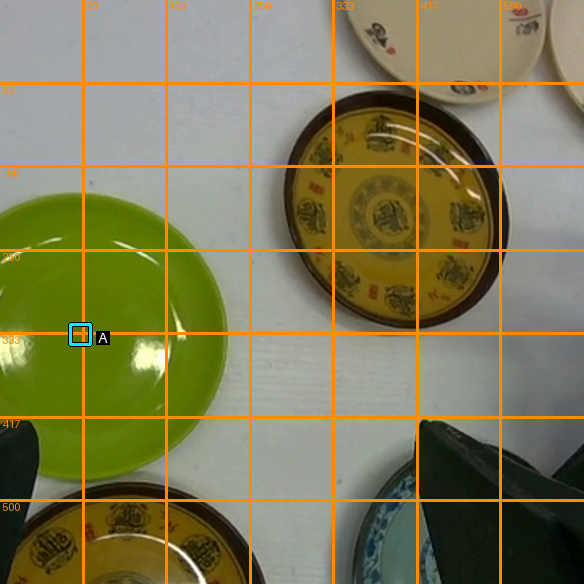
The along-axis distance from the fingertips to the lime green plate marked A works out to 143 millimeters.
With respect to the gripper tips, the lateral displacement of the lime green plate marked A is 83 millimeters left.
